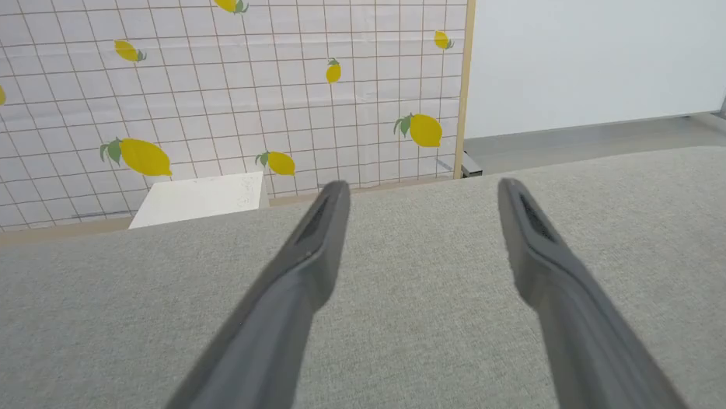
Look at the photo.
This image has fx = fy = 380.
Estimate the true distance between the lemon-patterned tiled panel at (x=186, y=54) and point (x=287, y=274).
74.5 cm
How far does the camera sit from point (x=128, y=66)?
69.1 cm
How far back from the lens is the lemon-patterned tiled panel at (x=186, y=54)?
69.7 cm
